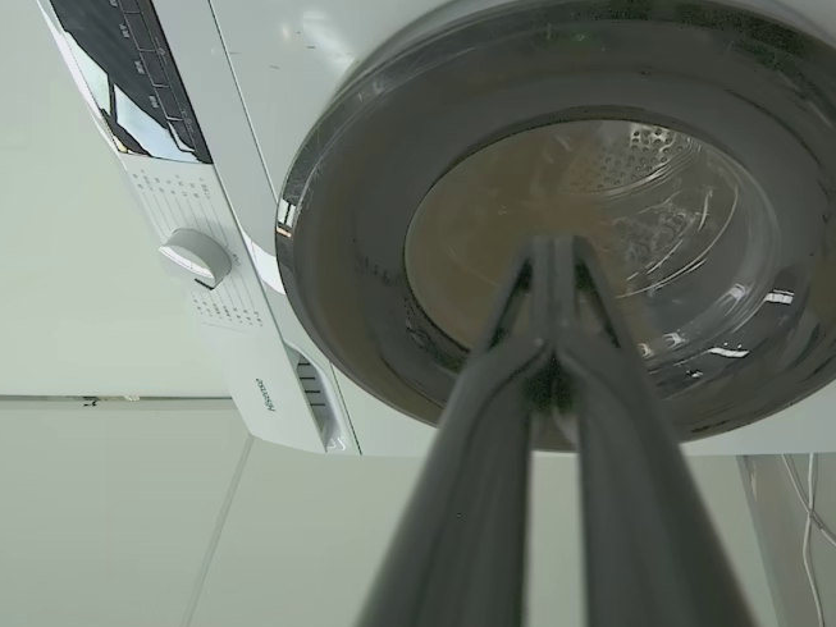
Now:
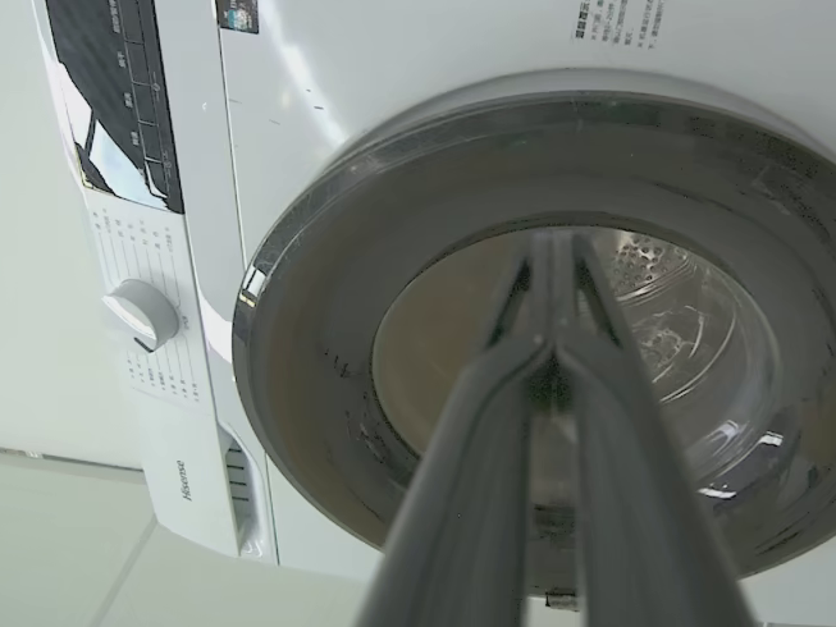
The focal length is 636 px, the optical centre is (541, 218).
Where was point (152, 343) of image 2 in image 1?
[212, 281]
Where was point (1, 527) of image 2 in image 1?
[119, 462]
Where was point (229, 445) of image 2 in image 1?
[298, 360]
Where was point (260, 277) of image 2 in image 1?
[292, 208]
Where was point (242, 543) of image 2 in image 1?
[326, 441]
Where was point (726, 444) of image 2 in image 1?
[735, 305]
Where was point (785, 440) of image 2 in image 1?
[795, 297]
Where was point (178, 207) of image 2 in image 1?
[206, 158]
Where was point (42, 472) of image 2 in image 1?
[143, 411]
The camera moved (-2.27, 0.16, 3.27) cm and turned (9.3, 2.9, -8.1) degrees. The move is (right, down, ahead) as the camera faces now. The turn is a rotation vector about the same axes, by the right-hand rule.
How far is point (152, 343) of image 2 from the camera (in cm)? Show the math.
In image 1: (212, 281)
Lens distortion: small
Without the rotation = (212, 281) rotated by (-9.3, -2.9, 8.1) degrees = (148, 338)
Shift in y = 338 − 343 = -5 px, too small to triangulate
Depth ≈ 48.2 cm
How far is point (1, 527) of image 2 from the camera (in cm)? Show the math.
In image 1: (119, 462)
Lens distortion: too large to triangulate
Depth ≈ 112.3 cm
